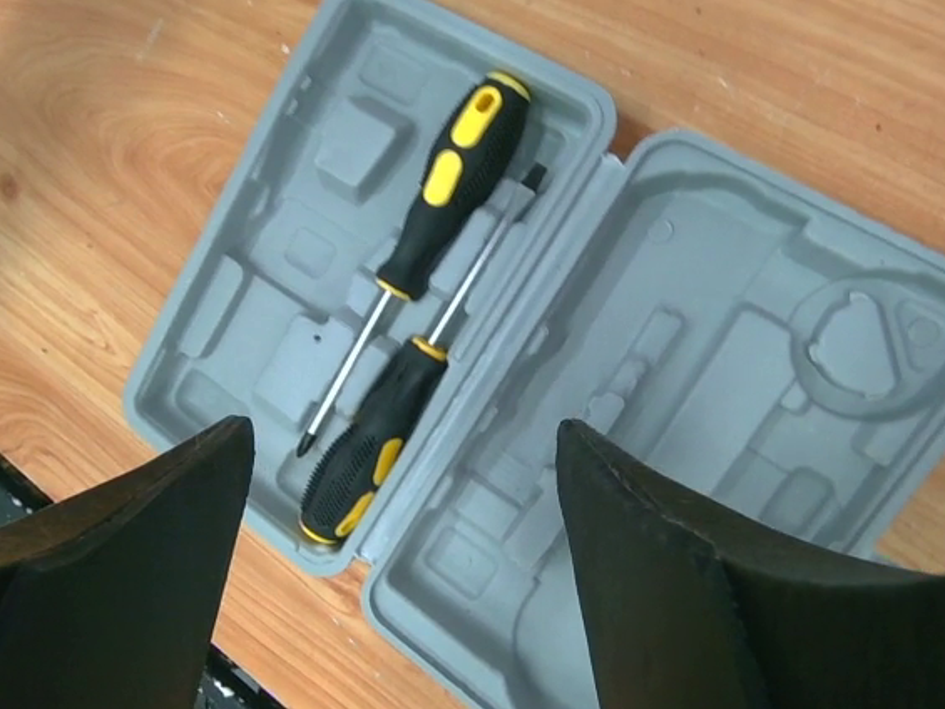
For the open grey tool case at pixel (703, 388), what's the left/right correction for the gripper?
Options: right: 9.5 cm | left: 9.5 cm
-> right: 9.5 cm
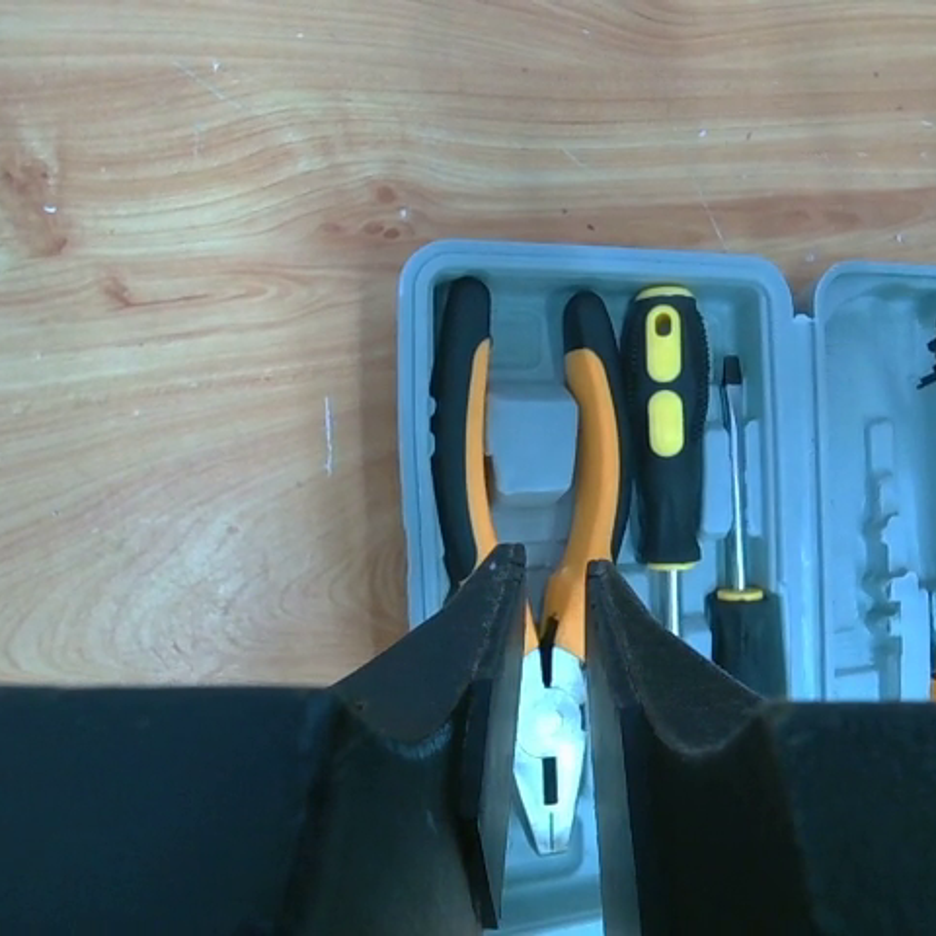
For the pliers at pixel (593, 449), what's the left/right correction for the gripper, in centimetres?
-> Right: 1.0 cm.
